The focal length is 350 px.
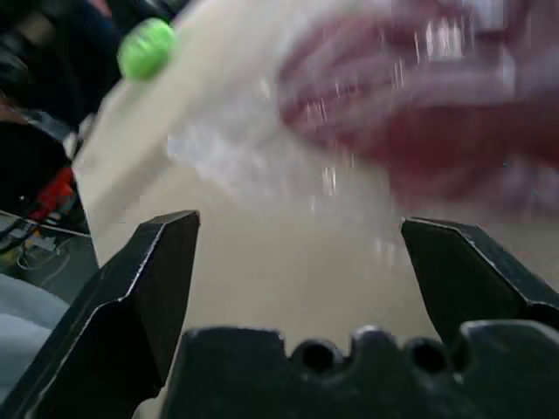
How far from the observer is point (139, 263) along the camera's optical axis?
65 mm

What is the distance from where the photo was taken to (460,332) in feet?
0.175

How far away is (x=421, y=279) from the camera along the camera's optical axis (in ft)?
0.301

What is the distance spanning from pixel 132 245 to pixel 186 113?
335mm

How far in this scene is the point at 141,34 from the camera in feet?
1.819

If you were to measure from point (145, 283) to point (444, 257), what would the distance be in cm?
6.5

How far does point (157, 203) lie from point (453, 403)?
0.990 feet

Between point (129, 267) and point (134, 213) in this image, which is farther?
point (134, 213)

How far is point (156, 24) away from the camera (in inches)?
22.47

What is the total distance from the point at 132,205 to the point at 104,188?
9.0 cm

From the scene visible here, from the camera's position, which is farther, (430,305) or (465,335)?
(430,305)

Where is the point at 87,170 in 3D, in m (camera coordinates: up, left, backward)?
(0.053, 0.261, -0.476)

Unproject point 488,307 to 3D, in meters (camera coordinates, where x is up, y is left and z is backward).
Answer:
(-0.019, -0.041, -0.065)

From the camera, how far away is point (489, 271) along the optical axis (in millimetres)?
65

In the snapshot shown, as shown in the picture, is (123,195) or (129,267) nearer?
(129,267)

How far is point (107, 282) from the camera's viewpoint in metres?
0.061

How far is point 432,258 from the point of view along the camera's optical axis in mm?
84

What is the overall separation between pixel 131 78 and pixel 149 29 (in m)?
0.088

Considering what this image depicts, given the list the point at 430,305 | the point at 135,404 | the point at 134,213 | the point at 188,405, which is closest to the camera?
the point at 188,405

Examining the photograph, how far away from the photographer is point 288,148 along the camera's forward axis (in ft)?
0.766

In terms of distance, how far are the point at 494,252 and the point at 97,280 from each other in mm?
77

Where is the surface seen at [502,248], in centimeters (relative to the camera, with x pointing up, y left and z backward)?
(-0.8, -4.7, -7.0)

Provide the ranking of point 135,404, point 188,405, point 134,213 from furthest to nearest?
point 134,213, point 135,404, point 188,405
